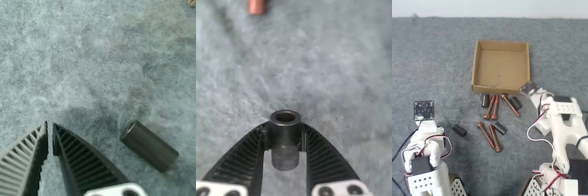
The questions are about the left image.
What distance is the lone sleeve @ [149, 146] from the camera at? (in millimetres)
127 millimetres
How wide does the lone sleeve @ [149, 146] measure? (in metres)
0.016 metres
